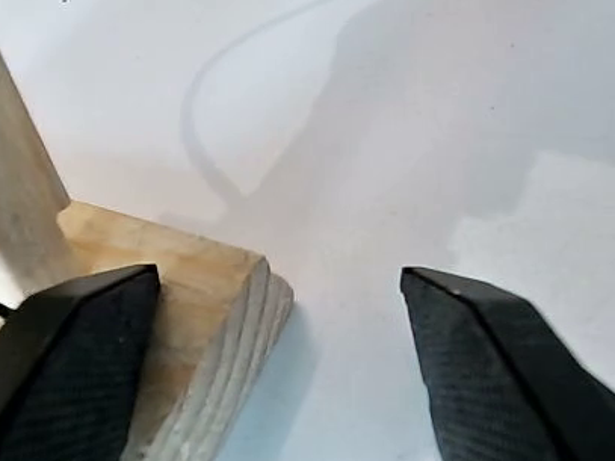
The point at (372, 168) lies at roughly 15.1 cm from the camera.
The point at (352, 111) has a depth from the camera of 17.1 cm.
From the look of it, the point at (608, 278) is 11.4 cm from the camera.
The distance between the lens and the point at (130, 301) is 8.0 cm.
